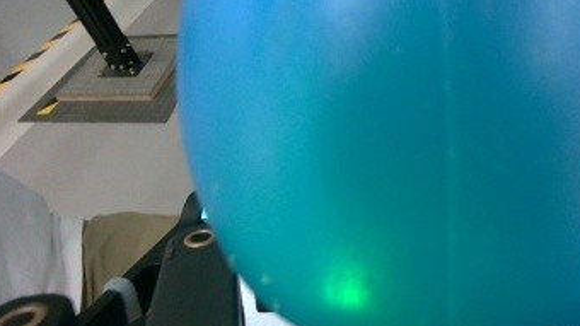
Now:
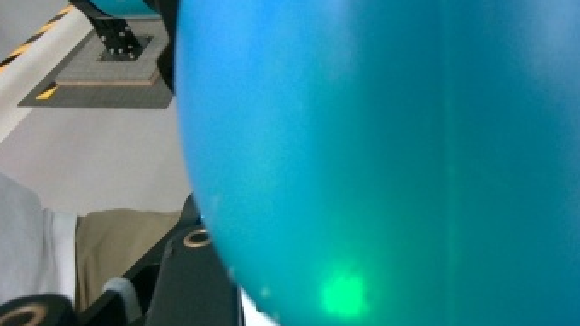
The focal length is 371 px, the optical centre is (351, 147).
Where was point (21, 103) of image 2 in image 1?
[22, 118]
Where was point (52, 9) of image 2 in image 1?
[54, 27]
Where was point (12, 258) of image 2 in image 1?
[23, 256]
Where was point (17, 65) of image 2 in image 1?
[18, 82]
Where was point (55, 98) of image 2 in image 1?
[55, 113]
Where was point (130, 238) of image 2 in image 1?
[135, 238]
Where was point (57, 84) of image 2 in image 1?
[57, 100]
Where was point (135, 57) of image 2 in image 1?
[136, 72]
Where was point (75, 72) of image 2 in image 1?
[76, 88]
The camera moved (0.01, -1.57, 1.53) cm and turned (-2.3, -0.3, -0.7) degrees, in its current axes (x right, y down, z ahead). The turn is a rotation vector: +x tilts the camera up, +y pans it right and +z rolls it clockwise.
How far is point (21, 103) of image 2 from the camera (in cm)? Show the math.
In image 1: (22, 118)
Lens distortion: small
Without the rotation = (22, 118) rotated by (2.3, 0.3, 0.7) degrees = (25, 99)
Disparity in x = 25 − 21 = 4 px, too small to triangulate
Depth ≈ 139.3 cm
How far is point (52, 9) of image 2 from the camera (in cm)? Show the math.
In image 1: (54, 27)
Lens distortion: small
Without the rotation = (54, 27) rotated by (2.3, 0.3, 0.7) degrees = (55, 7)
Disparity in x = 55 − 52 = 3 px, too small to triangulate
Depth ≈ 185.0 cm
